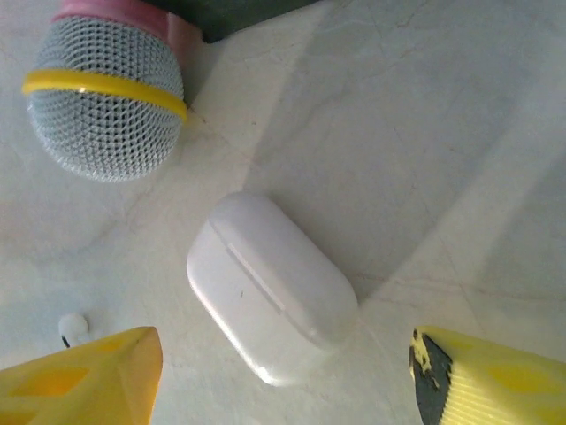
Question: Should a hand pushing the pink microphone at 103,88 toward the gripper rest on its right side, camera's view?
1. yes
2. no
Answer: 2

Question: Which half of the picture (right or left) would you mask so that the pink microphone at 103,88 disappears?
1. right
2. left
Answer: 2

